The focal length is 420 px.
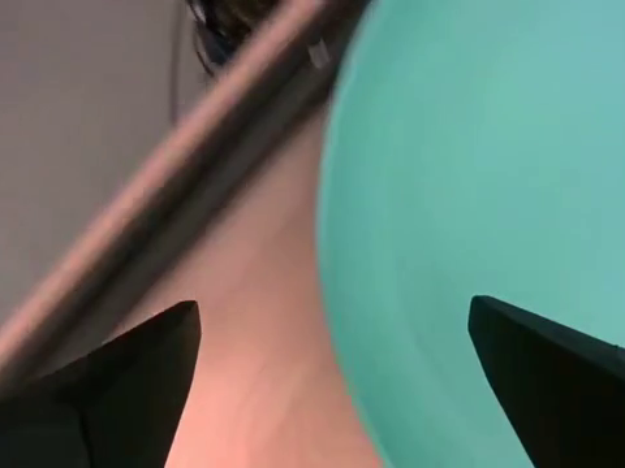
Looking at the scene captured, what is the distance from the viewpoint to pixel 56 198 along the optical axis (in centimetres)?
14.3

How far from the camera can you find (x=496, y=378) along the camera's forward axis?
97 millimetres

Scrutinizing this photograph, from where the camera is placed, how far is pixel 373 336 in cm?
13.5

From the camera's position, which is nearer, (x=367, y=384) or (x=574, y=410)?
(x=574, y=410)

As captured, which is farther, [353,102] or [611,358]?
[353,102]

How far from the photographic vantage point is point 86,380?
6.4 cm

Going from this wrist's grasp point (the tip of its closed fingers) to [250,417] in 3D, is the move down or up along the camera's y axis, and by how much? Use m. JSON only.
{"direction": "down", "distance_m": 0.046}

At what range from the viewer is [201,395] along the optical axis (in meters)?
0.149

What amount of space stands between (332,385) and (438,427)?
0.037 meters

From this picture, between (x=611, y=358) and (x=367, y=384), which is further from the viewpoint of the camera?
(x=367, y=384)

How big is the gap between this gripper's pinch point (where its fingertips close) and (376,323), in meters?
0.031

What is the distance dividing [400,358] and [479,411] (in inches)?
1.27

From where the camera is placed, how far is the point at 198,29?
0.474 ft

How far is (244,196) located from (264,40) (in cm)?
4.9

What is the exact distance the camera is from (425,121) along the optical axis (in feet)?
0.443

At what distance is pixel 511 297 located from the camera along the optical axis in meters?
0.139

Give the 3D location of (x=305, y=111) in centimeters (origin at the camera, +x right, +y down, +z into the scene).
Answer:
(-0.3, -4.1, 14.0)

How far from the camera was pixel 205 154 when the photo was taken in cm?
12.7

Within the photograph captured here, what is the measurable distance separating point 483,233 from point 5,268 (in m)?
0.164

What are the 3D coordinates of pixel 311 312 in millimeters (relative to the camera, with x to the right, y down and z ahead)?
(0, 28, 147)

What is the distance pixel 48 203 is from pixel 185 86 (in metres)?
0.063

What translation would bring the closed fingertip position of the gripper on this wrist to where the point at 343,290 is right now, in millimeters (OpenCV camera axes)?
(5, -3, 24)

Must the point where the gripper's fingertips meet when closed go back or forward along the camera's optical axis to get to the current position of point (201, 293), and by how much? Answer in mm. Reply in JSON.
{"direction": "forward", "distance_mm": 36}

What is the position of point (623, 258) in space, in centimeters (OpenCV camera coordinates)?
(10.2, 0.8, 14.2)

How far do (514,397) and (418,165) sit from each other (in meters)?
0.073
